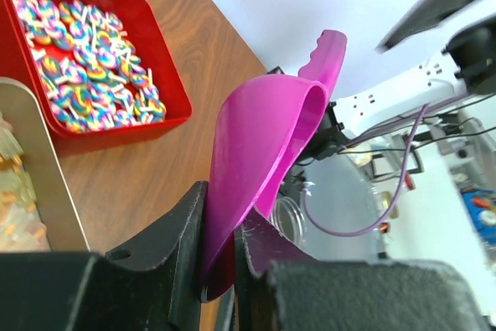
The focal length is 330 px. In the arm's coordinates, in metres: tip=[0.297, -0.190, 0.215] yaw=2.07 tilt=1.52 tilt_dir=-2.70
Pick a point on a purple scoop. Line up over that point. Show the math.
Purple scoop: at (267, 121)
Going straight down, the gripper lands at: (29, 272)
Gap right in the picture ≈ -0.012 m (measured parallel to the ground, though from here the point appears right of the landing spot)
Gap up in the picture ≈ 0.011 m
Picture right, in the arm's axes = (cos(yaw), sin(yaw)) = (cos(2.07), sin(2.07)) = (-0.479, 0.878)
Picture up, in the arm's axes = (-sin(yaw), cos(yaw)) = (-0.878, -0.479)
Move = gap right × picture right + gap up × picture up = -0.012 × (-0.479, 0.878) + 0.011 × (-0.878, -0.479) = (-0.004, -0.016) m
Target = tip + move = (0.297, -0.190) + (-0.004, -0.016) = (0.293, -0.206) m
Distance to move = √((-0.004)² + (-0.016)²) = 0.016 m
Lined up before moving (within 0.02 m)? 0.016 < 0.02, so yes
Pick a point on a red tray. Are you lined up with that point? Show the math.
Red tray: at (13, 62)
Going straight down, the gripper lands at: (29, 272)
Gap right in the picture ≈ -0.084 m
Gap up in the picture ≈ 0.149 m
Picture right, in the arm's axes = (cos(yaw), sin(yaw)) = (cos(2.07), sin(2.07)) = (-0.479, 0.878)
Picture up, in the arm's axes = (-sin(yaw), cos(yaw)) = (-0.878, -0.479)
Move = gap right × picture right + gap up × picture up = -0.084 × (-0.479, 0.878) + 0.149 × (-0.878, -0.479) = (-0.091, -0.145) m
Target = tip + move = (0.297, -0.190) + (-0.091, -0.145) = (0.206, -0.335) m
Distance to move = √((-0.091)² + (-0.145)²) = 0.171 m
Lined up (within 0.02 m)? 0.171 ≥ 0.02, so no
